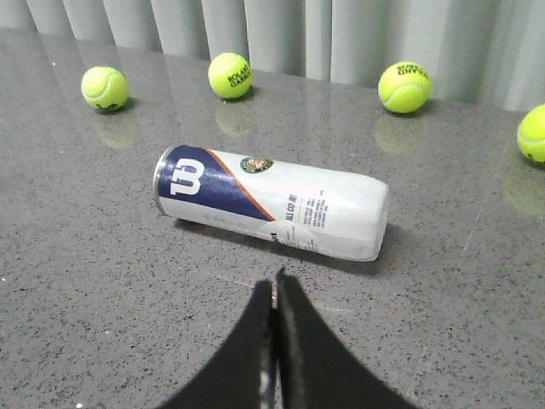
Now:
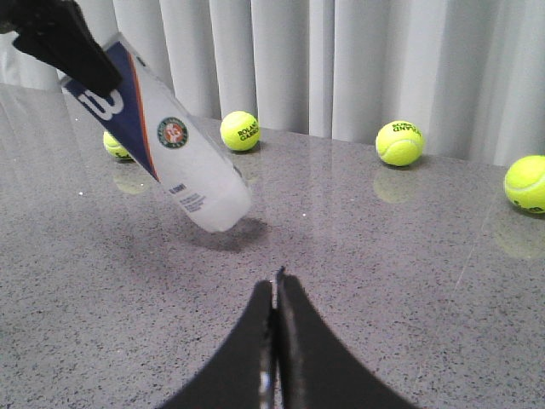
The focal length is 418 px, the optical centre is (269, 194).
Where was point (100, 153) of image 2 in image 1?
[80, 104]
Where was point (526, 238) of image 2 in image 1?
[538, 195]
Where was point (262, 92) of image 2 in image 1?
[254, 30]
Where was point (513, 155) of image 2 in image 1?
[527, 98]
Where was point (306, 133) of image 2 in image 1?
[302, 75]
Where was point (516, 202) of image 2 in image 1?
[529, 155]
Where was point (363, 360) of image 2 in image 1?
[363, 339]
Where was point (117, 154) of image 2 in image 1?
[98, 106]
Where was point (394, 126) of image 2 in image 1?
[399, 69]
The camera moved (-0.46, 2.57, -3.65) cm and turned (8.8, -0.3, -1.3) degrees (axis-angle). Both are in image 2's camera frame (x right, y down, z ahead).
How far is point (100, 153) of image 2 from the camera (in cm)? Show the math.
In image 1: (80, 104)
Lens distortion: small
With the camera's turn undone = (80, 104) rotated by (-8.8, 0.3, 1.3) degrees = (88, 166)
Parallax in y = 166 - 153 = 13 px
Pixels from centre = 166 - 194 = -28 px
Depth = (focal length · move down - pixels from centre · move ahead) / parallax = (418 · 2.57 - (-28) · (-3.65)) / 13 = (1074.26 - 102.2) / 13 = 972.06 / 13 = 74.8 cm
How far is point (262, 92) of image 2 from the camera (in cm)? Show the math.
In image 1: (254, 30)
Lens distortion: small
With the camera's turn undone = (254, 30) rotated by (-8.8, 0.3, 1.3) degrees = (260, 100)
Parallax in y = 100 - 92 = 8 px, too small to triangulate
Estimated depth ≈ 81.3 cm
